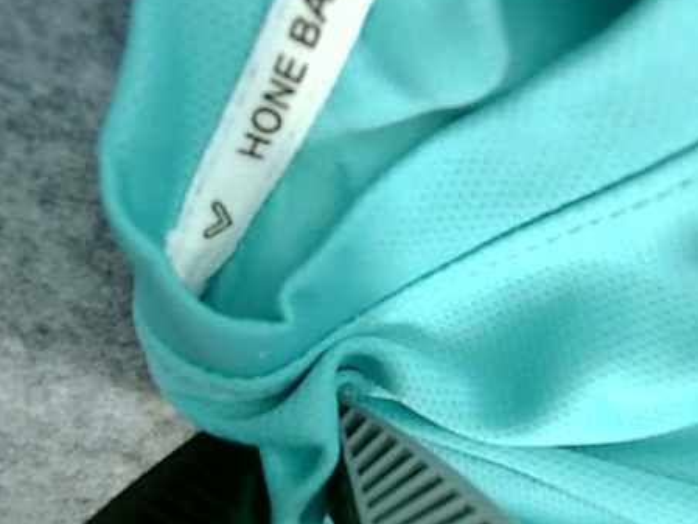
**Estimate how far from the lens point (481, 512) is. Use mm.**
91 millimeters

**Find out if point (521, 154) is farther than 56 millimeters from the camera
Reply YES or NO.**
YES

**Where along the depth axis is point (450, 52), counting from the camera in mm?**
87 millimeters

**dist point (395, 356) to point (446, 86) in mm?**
40 millimeters

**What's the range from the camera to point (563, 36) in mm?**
87 millimeters

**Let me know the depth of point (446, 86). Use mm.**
89 millimeters

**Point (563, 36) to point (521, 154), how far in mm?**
15 millimeters

